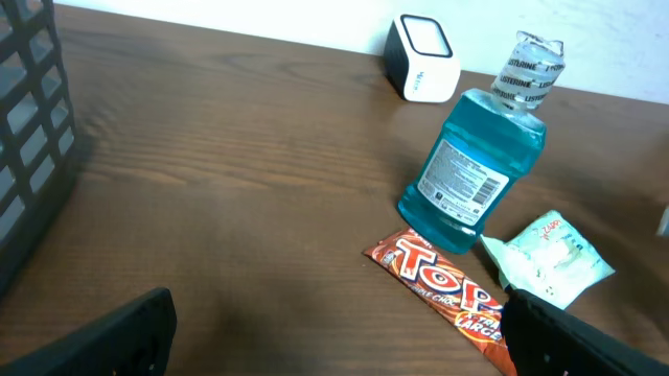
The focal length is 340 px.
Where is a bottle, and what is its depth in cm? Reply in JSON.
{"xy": [488, 145], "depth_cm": 24.1}
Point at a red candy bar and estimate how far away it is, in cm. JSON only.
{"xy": [402, 254], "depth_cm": 27.3}
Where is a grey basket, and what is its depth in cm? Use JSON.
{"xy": [38, 134], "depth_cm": 20.0}
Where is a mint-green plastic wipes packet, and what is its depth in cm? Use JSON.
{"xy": [551, 265], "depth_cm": 28.7}
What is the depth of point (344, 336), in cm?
23.2
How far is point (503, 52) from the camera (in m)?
0.637
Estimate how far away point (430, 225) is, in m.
0.302
